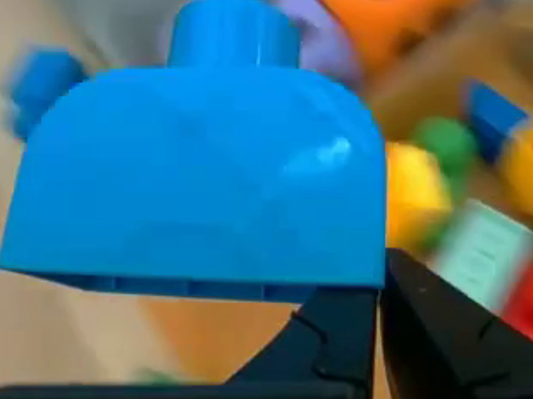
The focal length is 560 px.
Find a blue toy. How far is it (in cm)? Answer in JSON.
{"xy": [200, 186], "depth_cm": 9.0}
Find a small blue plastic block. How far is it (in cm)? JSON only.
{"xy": [47, 74], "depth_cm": 34.0}
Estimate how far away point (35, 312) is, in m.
0.30
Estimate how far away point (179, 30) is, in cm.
10.6
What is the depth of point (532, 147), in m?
0.26
